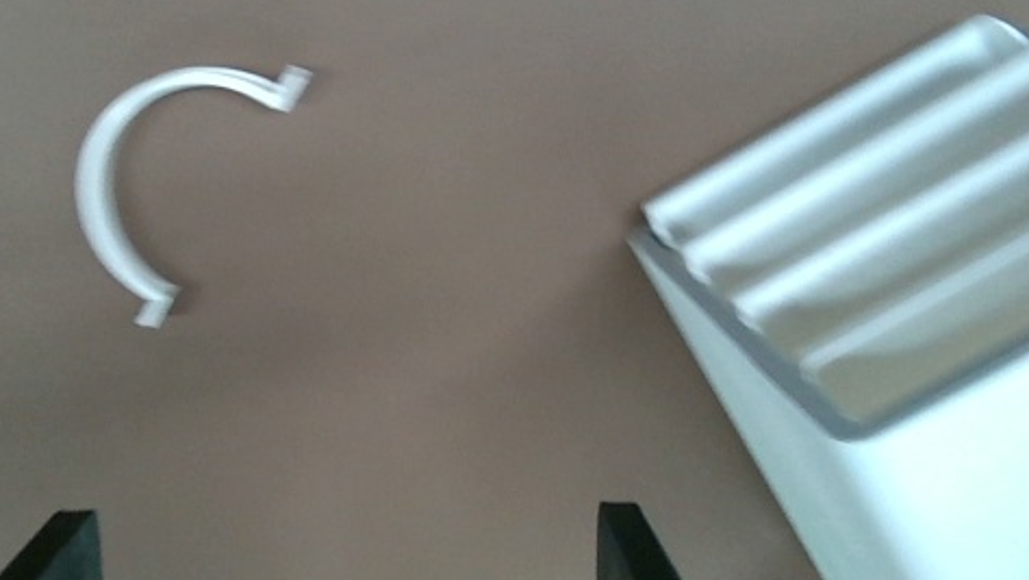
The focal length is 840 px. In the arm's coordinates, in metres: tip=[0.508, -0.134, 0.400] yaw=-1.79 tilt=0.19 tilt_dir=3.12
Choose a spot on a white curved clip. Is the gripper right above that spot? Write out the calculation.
White curved clip: at (98, 211)
Spot straight below the gripper: (366, 133)
Error right in the picture ≈ -0.175 m
Error up in the picture ≈ -0.044 m
Picture right, in the arm's axes = (cos(yaw), sin(yaw)) = (cos(-1.79), sin(-1.79)) = (-0.217, -0.976)
Picture up, in the arm's axes = (-sin(yaw), cos(yaw)) = (0.976, -0.217)
Move = error right × picture right + error up × picture up = -0.175 × (-0.217, -0.976) + (-0.044) × (0.976, -0.217) = (-0.005, 0.180) m
Target = tip + move = (0.508, -0.134) + (-0.005, 0.180) = (0.503, 0.046) m
Length of the move = √((-0.005)² + 0.180²) = 0.180 m
Lined up (within 0.02 m)? 0.180 ≥ 0.02, so no
